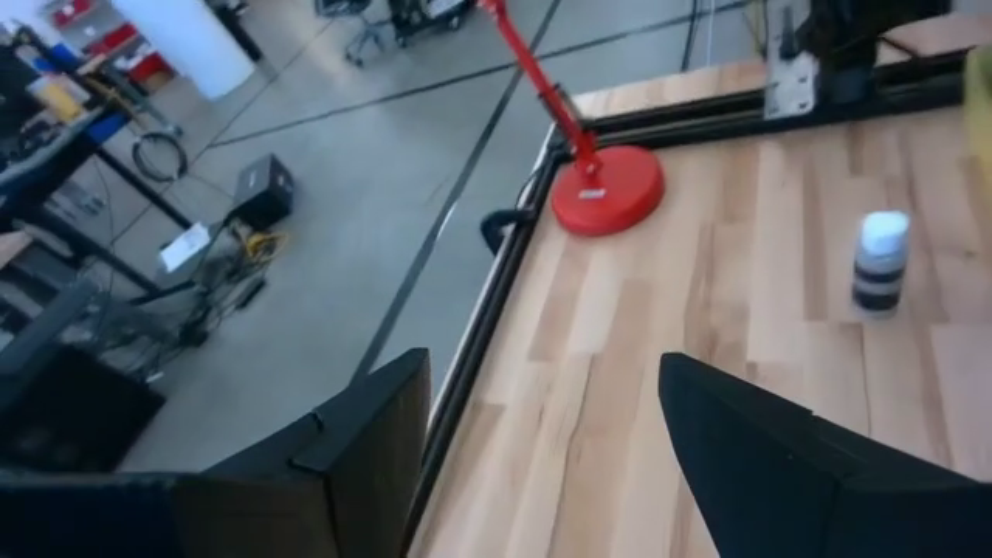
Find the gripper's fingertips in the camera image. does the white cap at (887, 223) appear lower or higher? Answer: Higher
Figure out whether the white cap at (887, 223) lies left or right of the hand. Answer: right
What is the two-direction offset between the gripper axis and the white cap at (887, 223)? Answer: 10.7 in right; 1.1 in down
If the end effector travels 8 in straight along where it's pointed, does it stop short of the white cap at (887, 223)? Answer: Yes
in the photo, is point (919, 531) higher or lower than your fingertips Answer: Lower
